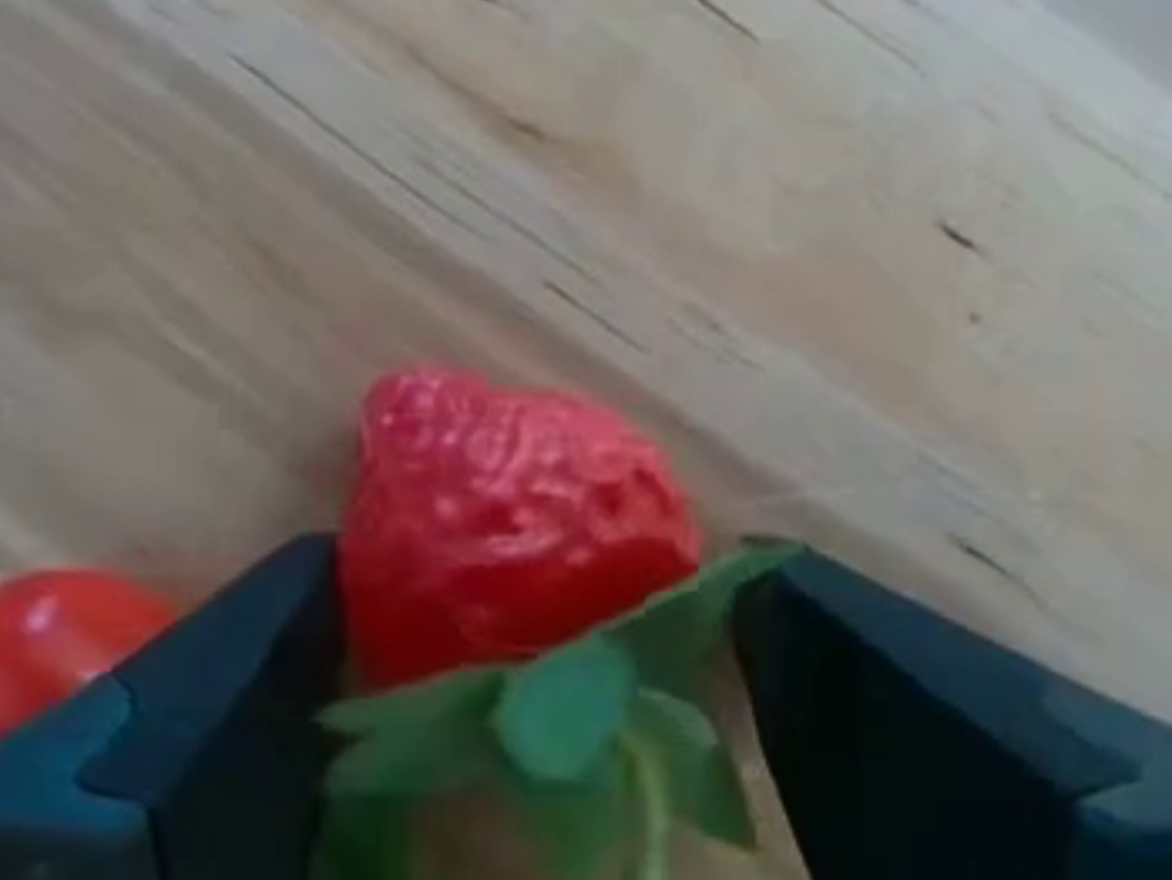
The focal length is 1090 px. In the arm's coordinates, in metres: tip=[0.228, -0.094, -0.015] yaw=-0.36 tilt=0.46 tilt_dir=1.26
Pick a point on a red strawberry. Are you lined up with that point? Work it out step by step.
Red strawberry: pixel (515, 529)
Spot straight below the gripper: (552, 580)
Gap right in the image ≈ -0.005 m
Gap up in the image ≈ 0.005 m
Image right, in the arm's axes = (cos(yaw), sin(yaw)) = (cos(-0.36), sin(-0.36)) = (0.936, -0.352)
Image up, in the arm's axes = (-sin(yaw), cos(yaw)) = (0.352, 0.936)
Move = gap right * image right + gap up * image up = -0.005 * (0.936, -0.352) + 0.005 * (0.352, 0.936) = (-0.003, 0.006) m
New position = tip + move = (0.228, -0.094) + (-0.003, 0.006) = (0.225, -0.088) m
Length of the move = sqrt((-0.003)^2 + 0.006^2) = 0.007 m
Lined up (within 0.02 m)? 0.007 < 0.02, so yes
